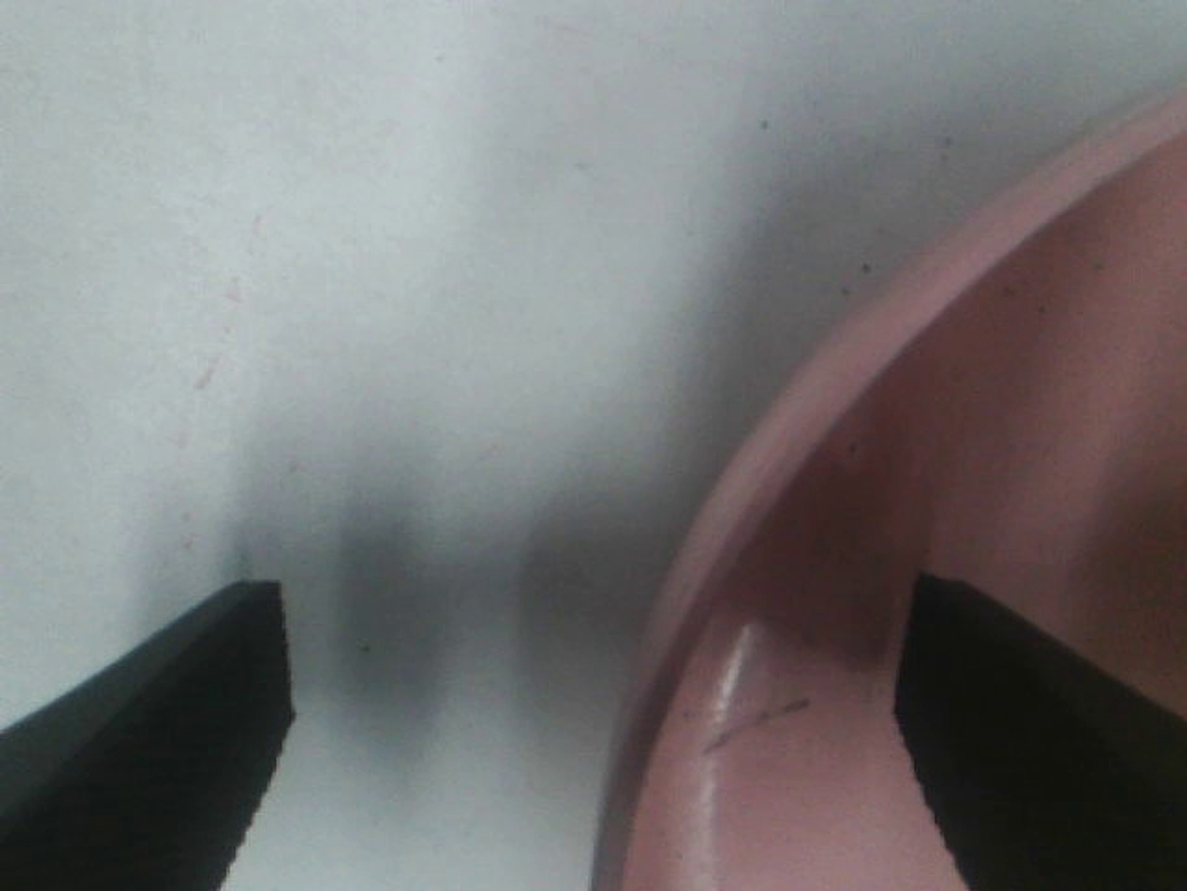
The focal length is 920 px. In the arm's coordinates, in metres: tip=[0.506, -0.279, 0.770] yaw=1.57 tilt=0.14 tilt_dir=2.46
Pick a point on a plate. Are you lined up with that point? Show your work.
Plate: pixel (965, 427)
Where the gripper would land: (587, 619)
Error right in the picture ≈ 0.045 m
Error up in the picture ≈ 0.030 m
Picture right, in the arm's axes = (cos(yaw), sin(yaw)) = (cos(1.57), sin(1.57)) = (0.001, 1.000)
Picture up, in the arm's axes = (-sin(yaw), cos(yaw)) = (-1.000, 0.001)
Move = error right × picture right + error up × picture up = 0.045 × (0.001, 1.000) + 0.030 × (-1.000, 0.001) = (-0.030, 0.045) m
Target = tip + move = (0.506, -0.279) + (-0.030, 0.045) = (0.476, -0.234) m
Length of the move = √((-0.030)² + 0.045²) = 0.054 m
Lined up (within 0.02 m)? 0.054 ≥ 0.02, so no
